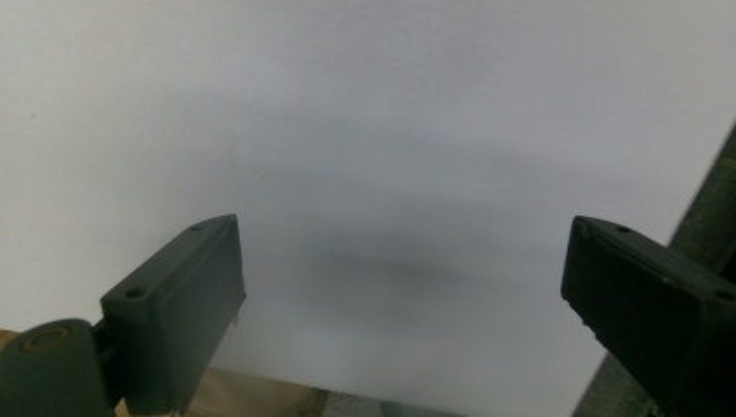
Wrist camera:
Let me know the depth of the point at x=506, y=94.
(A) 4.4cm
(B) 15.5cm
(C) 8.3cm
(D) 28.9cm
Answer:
B
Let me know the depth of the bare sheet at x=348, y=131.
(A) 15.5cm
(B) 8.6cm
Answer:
A
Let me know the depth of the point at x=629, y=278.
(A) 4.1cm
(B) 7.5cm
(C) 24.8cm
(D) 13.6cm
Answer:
B
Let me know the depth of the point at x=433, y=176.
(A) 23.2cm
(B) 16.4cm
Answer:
B
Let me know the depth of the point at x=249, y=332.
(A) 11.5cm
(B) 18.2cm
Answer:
B
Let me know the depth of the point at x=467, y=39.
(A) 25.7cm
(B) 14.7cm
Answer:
B
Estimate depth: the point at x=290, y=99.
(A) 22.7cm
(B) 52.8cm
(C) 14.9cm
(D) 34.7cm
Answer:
C
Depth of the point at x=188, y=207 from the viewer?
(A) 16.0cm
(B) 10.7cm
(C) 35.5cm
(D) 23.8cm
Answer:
A
